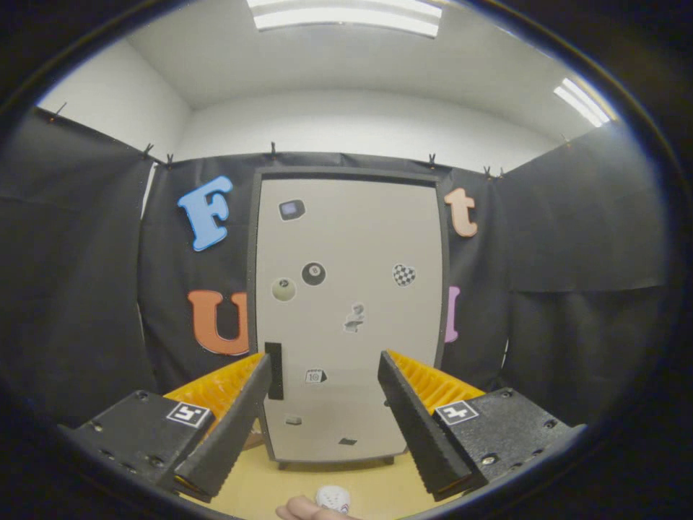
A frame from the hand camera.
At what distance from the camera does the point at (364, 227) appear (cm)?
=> The depth is 44.3 centimetres.
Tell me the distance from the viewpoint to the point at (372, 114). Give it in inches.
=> Somewhere near 58.4 inches.
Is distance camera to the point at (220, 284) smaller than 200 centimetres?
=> Yes.
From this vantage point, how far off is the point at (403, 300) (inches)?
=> The camera is 17.0 inches from the point at (403, 300).
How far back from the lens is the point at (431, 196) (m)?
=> It's about 0.472 metres away.
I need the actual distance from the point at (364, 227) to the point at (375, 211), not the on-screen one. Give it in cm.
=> Looks like 4.3 centimetres.
